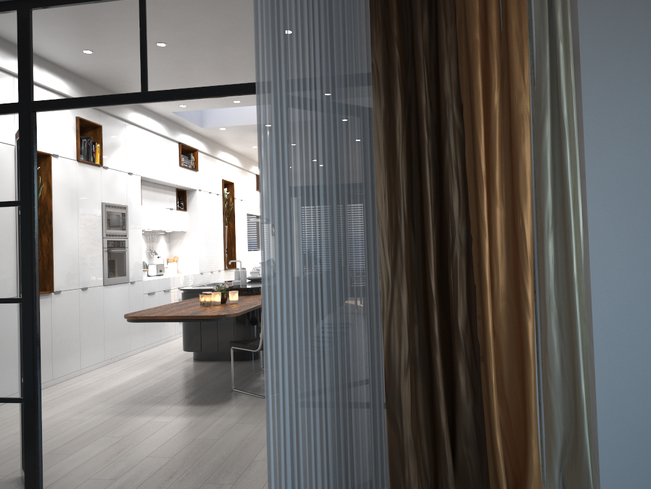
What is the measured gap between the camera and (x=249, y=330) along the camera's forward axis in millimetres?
6739

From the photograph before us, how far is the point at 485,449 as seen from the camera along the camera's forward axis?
2304 mm

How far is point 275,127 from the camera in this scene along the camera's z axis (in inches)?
100.0

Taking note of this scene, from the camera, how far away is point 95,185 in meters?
6.78

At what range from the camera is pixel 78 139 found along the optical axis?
6418mm

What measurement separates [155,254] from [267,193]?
714 centimetres

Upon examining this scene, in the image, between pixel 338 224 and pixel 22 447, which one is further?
pixel 22 447

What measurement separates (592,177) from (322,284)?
1.21 meters

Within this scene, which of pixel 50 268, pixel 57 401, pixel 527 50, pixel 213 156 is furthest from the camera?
pixel 213 156

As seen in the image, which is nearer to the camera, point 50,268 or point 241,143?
point 50,268

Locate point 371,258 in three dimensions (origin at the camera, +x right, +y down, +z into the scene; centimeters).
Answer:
(20, 6, 247)

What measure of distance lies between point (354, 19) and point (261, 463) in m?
2.65

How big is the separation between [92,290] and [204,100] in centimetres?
286

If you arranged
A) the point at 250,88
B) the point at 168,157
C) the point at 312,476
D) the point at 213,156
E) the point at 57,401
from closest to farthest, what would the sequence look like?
1. the point at 312,476
2. the point at 250,88
3. the point at 57,401
4. the point at 168,157
5. the point at 213,156

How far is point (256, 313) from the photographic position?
6778 mm

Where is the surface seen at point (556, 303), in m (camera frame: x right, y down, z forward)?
(0.92, 0.23, 2.28)

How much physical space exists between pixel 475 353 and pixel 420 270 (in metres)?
0.40

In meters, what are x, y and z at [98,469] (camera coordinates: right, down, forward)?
(-1.41, 1.39, 3.59)

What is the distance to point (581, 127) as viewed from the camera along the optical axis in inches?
93.5

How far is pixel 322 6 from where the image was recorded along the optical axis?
2.49m

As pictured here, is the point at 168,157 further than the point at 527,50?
Yes

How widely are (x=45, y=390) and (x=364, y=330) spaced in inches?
179

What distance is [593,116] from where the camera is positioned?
2341 mm
